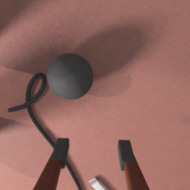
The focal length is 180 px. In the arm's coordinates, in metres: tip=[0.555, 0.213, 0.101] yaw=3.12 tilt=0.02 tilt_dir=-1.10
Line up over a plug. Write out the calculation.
Plug: pixel (100, 187)
Where the gripper would land: (96, 91)
Gap right in the picture ≈ 0.013 m
Gap up in the picture ≈ -0.178 m
Picture right, in the arm's axes = (cos(yaw), sin(yaw)) = (cos(3.12), sin(3.12)) = (-1.000, 0.022)
Picture up, in the arm's axes = (-sin(yaw), cos(yaw)) = (-0.022, -1.000)
Move = gap right · picture right + gap up · picture up = 0.013 · (-1.000, 0.022) + (-0.178) · (-0.022, -1.000) = (-0.009, 0.178) m
Target = tip + move = (0.555, 0.213) + (-0.009, 0.178) = (0.546, 0.391) m
Length of the move = √((-0.009)² + 0.178²) = 0.178 m
Lined up to begin with (within 0.02 m)? 0.178 ≥ 0.02, so no
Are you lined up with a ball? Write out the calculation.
Ball: pixel (70, 76)
Where the gripper would land: (96, 91)
Gap right in the picture ≈ -0.029 m
Gap up in the picture ≈ 0.038 m
Picture right, in the arm's axes = (cos(yaw), sin(yaw)) = (cos(3.12), sin(3.12)) = (-1.000, 0.022)
Picture up, in the arm's axes = (-sin(yaw), cos(yaw)) = (-0.022, -1.000)
Move = gap right · picture right + gap up · picture up = -0.029 · (-1.000, 0.022) + 0.038 · (-0.022, -1.000) = (0.028, -0.039) m
Target = tip + move = (0.555, 0.213) + (0.028, -0.039) = (0.583, 0.174) m
Length of the move = √(0.028² + (-0.039)²) = 0.048 m
Lined up (within 0.02 m)? 0.048 ≥ 0.02, so no
